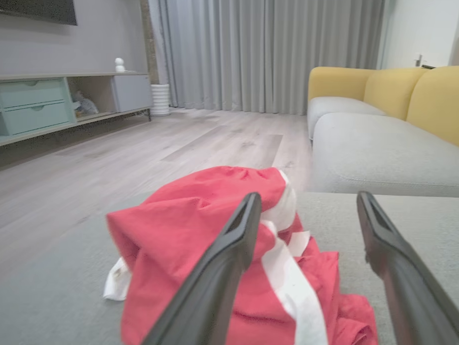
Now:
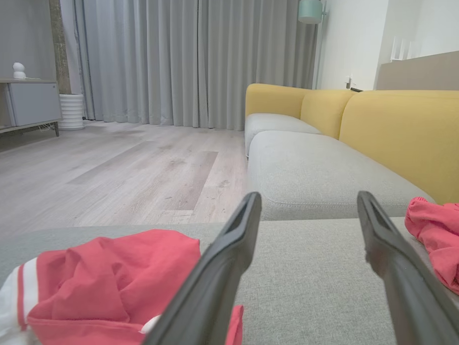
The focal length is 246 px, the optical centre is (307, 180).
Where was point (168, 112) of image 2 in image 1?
[238, 99]
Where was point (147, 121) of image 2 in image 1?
[220, 107]
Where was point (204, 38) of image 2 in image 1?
[271, 25]
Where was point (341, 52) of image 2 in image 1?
[411, 27]
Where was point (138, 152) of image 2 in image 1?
[215, 134]
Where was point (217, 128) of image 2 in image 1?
[281, 113]
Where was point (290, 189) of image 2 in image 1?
[360, 167]
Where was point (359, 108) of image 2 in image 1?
[431, 87]
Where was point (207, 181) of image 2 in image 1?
[274, 161]
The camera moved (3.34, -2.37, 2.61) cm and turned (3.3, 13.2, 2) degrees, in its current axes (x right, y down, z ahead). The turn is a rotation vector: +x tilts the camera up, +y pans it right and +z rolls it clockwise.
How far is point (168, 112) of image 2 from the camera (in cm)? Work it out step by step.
Same point in image 1: (238, 99)
Lens distortion: small
Without the rotation = (238, 99) rotated by (-3.3, -13.2, -2) degrees = (170, 111)
Disparity in x = 170 - 168 = 2 px, too small to triangulate
Depth by eye ~ 320.3 cm
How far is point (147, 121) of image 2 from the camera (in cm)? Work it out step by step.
Same point in image 1: (220, 107)
Lens distortion: small
Without the rotation = (220, 107) rotated by (-3.3, -13.2, -2) degrees = (149, 119)
Disparity in x = 149 - 147 = 2 px, too small to triangulate
Depth by eye ~ 316.0 cm
